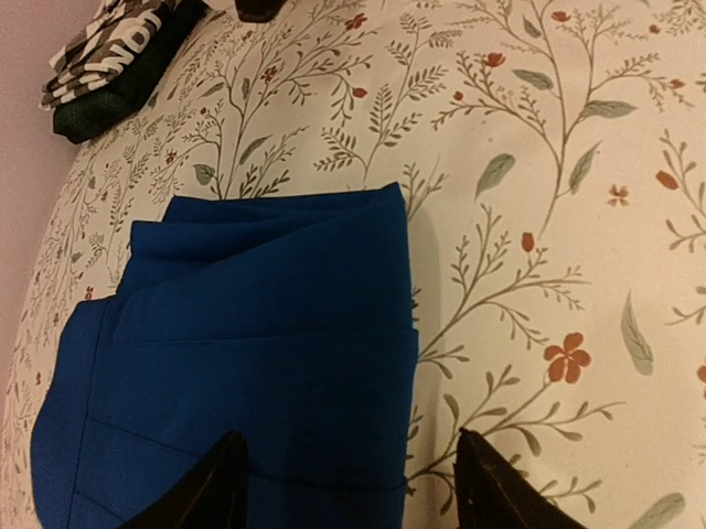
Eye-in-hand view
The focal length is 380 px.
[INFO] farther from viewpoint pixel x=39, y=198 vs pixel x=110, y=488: pixel x=39, y=198
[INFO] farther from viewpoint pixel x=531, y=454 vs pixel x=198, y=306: pixel x=198, y=306
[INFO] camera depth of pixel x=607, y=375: 4 in
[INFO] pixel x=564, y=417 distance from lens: 4 in
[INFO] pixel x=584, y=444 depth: 4 in
